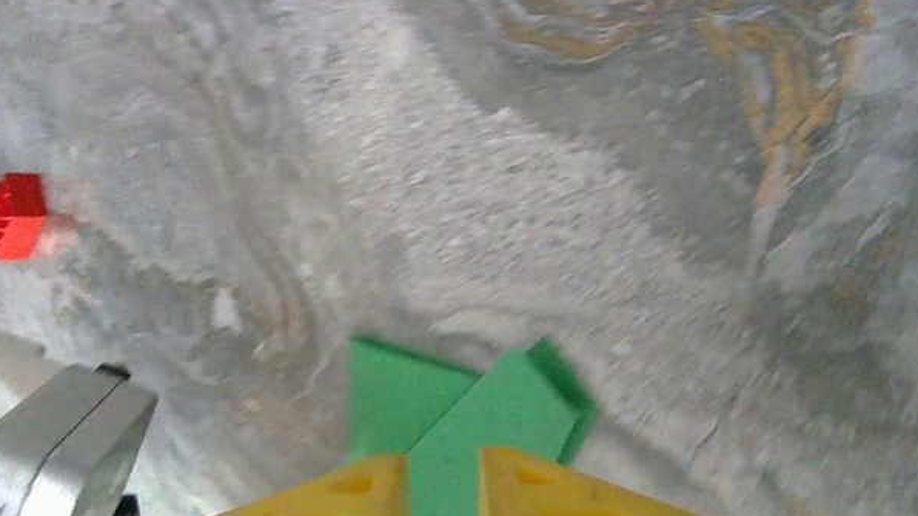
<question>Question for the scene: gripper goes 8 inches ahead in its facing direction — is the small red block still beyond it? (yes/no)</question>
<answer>Yes.</answer>
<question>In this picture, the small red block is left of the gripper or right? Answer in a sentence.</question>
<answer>Relative to the gripper, the small red block is on the left.</answer>
